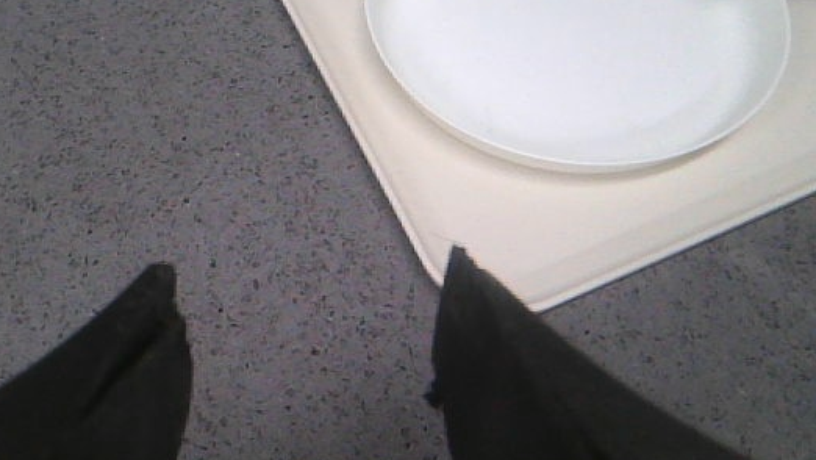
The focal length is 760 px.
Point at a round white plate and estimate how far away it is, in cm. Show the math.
Location: (579, 17)
Opposite edges: (367, 7), (788, 29)
Apparent size = √((788 - 367)² + (29 - 7)²) = 422 px
Actual size ≈ 18.2 cm
Distance = focal length × actual size / apparent size = 760 × 18.2 / 422 = 32.8 cm
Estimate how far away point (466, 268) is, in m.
0.115
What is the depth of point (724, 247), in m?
0.294
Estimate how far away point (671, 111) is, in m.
0.327
